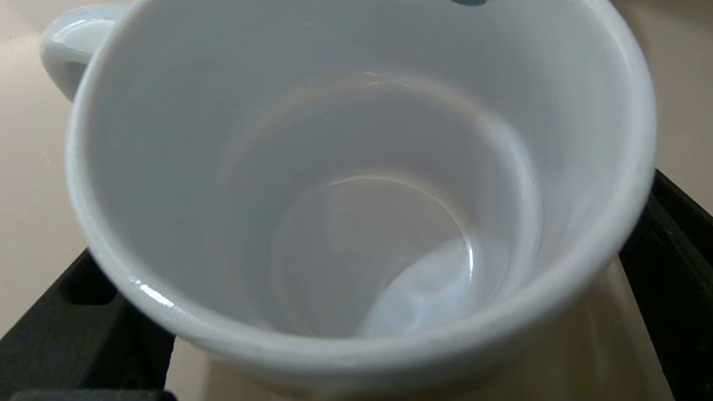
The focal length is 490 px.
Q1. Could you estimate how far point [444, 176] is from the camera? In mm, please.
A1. Depth: 122 mm.

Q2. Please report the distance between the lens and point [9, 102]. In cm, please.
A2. Approximately 18.4 cm.

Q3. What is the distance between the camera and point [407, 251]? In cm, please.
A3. Roughly 12.0 cm from the viewpoint.

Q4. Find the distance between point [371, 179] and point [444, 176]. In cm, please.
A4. Approximately 1.9 cm.

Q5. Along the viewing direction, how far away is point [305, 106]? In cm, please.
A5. Looks like 11.6 cm.

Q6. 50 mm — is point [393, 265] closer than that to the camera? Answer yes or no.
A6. no

